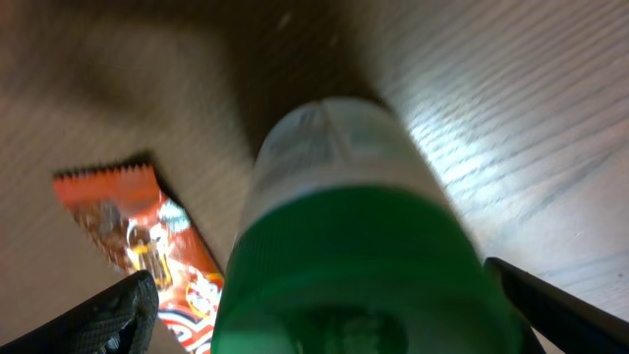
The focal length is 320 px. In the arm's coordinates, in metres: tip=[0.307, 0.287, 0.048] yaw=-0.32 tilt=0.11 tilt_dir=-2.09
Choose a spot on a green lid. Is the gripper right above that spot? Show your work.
Green lid: at (357, 279)
Where the gripper would land: (315, 184)
Error right in the picture ≈ 0.010 m
Error up in the picture ≈ 0.035 m, after correcting for the viewing angle (in raw pixels, the point is below the landing spot)
Picture right, in the arm's axes = (cos(yaw), sin(yaw)) = (cos(-0.32), sin(-0.32)) = (0.949, -0.315)
Picture up, in the arm's axes = (-sin(yaw), cos(yaw)) = (0.315, 0.949)
Move = error right × picture right + error up × picture up = 0.010 × (0.949, -0.315) + 0.035 × (0.315, 0.949) = (0.021, 0.030) m
New position = tip + move = (0.307, 0.287) + (0.021, 0.030) = (0.328, 0.317) m
Distance to move = √(0.021² + 0.030²) = 0.037 m
Lined up (within 0.02 m)? 0.037 ≥ 0.02, so no
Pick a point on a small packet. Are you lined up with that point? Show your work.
Small packet: at (132, 219)
Where the gripper would land: (315, 184)
Error right in the picture ≈ -0.082 m
Error up in the picture ≈ -0.010 m
Picture right, in the arm's axes = (cos(yaw), sin(yaw)) = (cos(-0.32), sin(-0.32)) = (0.949, -0.315)
Picture up, in the arm's axes = (-sin(yaw), cos(yaw)) = (0.315, 0.949)
Move = error right × picture right + error up × picture up = -0.082 × (0.949, -0.315) + (-0.010) × (0.315, 0.949) = (-0.081, 0.016) m
New position = tip + move = (0.307, 0.287) + (-0.081, 0.016) = (0.226, 0.303) m
Distance to move = √((-0.081)² + 0.016²) = 0.083 m
Lined up (within 0.02 m)? 0.083 ≥ 0.02, so no
